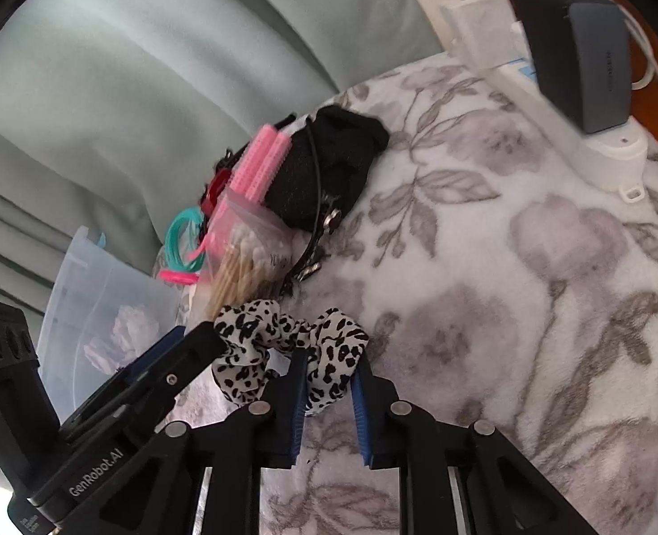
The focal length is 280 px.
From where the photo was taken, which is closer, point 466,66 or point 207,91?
point 466,66

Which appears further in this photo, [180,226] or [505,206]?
[180,226]

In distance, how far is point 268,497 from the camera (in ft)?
0.39

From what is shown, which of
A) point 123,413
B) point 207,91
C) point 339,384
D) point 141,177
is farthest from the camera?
point 141,177

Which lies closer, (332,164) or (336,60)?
(332,164)

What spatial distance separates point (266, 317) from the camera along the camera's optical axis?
0.12 m

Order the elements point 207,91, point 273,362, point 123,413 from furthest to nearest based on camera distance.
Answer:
1. point 207,91
2. point 273,362
3. point 123,413

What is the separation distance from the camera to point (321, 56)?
208 millimetres

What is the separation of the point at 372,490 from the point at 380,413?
5.8 cm

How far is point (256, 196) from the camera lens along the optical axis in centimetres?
16.9

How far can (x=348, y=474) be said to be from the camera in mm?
103

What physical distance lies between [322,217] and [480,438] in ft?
0.48

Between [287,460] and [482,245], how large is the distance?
117 millimetres

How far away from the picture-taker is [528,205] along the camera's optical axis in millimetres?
105

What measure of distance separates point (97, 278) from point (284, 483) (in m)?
0.28

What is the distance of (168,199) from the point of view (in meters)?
0.35

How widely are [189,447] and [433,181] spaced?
168mm

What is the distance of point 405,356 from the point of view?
116mm

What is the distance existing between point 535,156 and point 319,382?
0.522ft

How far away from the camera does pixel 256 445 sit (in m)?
0.06

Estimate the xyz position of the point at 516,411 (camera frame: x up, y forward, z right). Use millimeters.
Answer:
(-53, 76, 72)

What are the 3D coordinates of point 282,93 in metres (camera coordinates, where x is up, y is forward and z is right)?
(0.180, 0.239, -0.047)

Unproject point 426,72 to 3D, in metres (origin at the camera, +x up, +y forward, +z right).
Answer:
(0.186, 0.200, 0.092)
